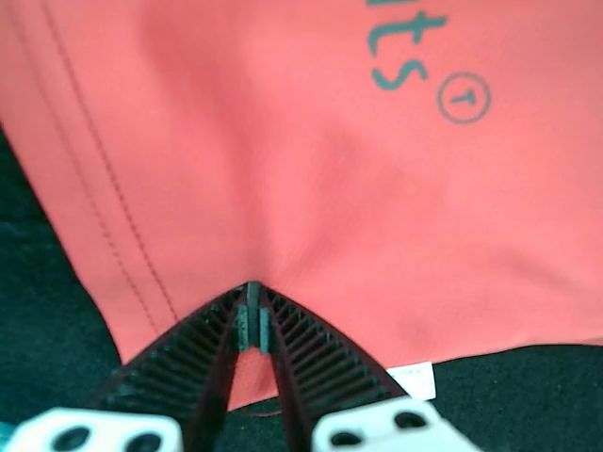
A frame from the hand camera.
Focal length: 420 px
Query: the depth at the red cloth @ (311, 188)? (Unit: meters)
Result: In camera coordinates, the red cloth @ (311, 188) has a depth of 0.131 m.
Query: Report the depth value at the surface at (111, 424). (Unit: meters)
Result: From the lens, the surface at (111, 424) is about 0.072 m away.
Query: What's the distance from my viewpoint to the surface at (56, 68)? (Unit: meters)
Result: The picture puts the surface at (56, 68) at a depth of 0.111 m.
